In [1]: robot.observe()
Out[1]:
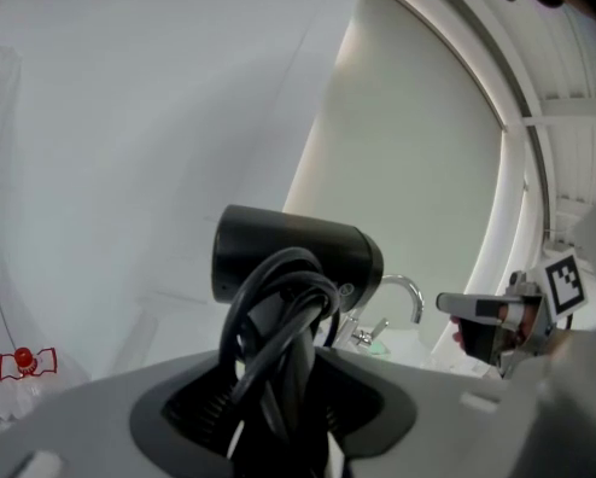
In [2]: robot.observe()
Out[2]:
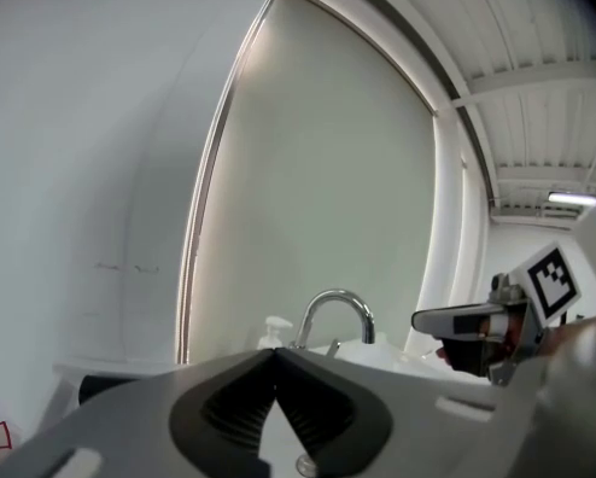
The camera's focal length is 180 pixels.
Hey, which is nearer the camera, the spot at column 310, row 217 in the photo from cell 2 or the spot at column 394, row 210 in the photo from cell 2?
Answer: the spot at column 310, row 217 in the photo from cell 2
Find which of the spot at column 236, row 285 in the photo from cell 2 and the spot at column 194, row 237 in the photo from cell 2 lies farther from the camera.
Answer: the spot at column 236, row 285 in the photo from cell 2
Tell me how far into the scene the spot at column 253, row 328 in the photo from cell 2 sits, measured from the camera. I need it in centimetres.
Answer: about 48.5cm
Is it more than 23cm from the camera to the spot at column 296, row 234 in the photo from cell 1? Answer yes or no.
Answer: no
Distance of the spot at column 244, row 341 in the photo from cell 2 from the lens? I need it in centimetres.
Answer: about 46.8cm
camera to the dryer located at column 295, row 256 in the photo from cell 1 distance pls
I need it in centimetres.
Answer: about 10.3cm
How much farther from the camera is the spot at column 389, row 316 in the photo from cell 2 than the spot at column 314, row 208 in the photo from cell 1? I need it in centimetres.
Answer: 36.7cm
